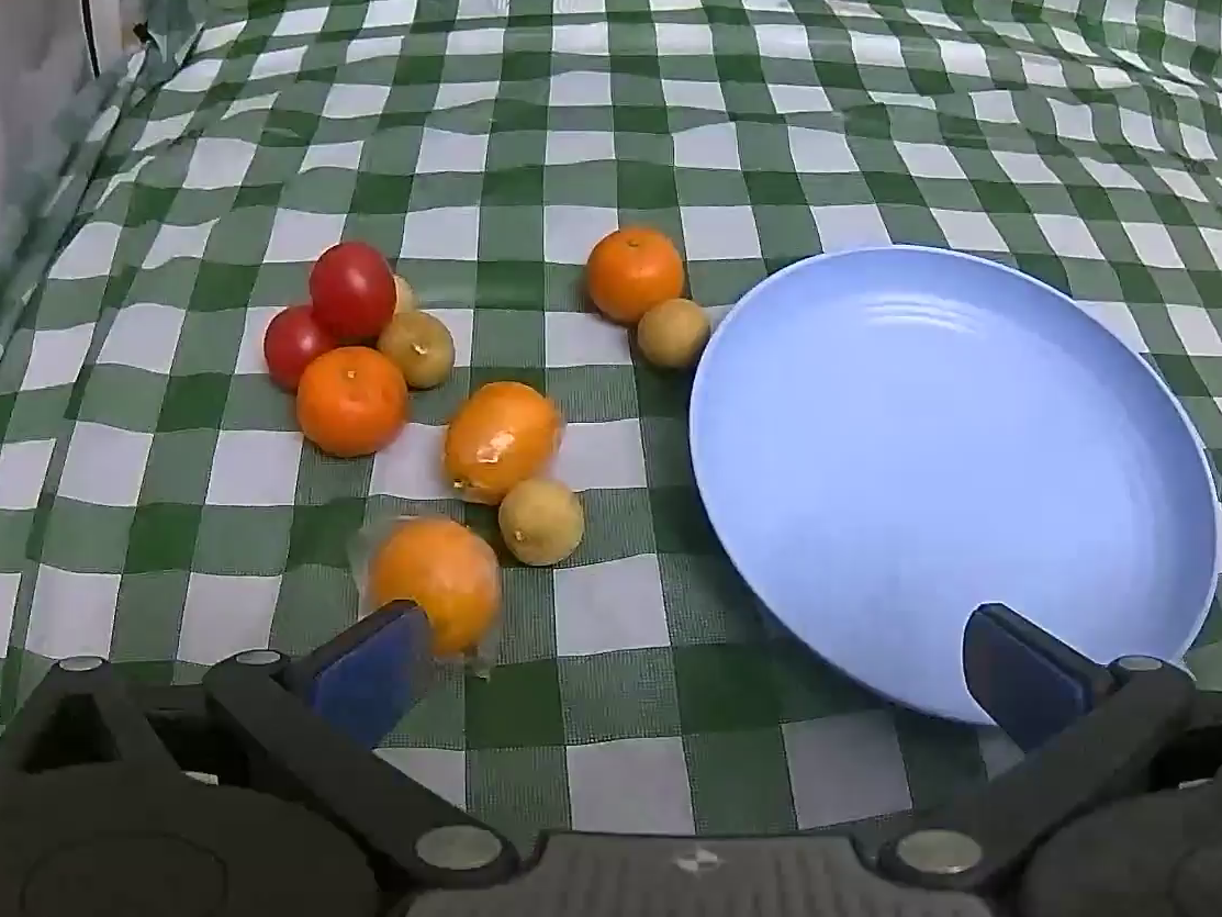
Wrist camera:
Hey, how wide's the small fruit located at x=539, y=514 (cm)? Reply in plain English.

About 2.6 centimeters, judging by the image.

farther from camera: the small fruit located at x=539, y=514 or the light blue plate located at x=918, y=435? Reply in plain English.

The light blue plate is further away.

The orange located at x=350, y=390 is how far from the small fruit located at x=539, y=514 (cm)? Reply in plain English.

It's about 7.8 centimeters.

